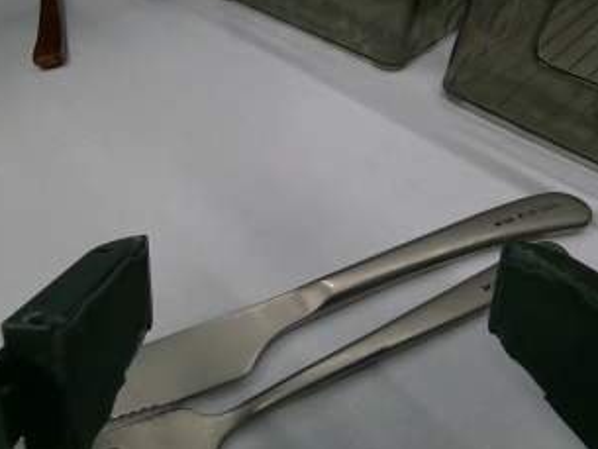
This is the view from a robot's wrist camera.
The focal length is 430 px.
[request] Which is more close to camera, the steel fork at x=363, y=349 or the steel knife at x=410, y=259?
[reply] the steel fork
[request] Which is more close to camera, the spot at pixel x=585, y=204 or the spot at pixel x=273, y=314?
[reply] the spot at pixel x=273, y=314
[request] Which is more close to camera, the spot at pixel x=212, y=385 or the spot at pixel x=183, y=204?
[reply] the spot at pixel x=212, y=385
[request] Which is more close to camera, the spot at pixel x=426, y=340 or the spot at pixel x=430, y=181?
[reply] the spot at pixel x=426, y=340
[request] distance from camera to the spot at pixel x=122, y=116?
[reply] 20.6 cm
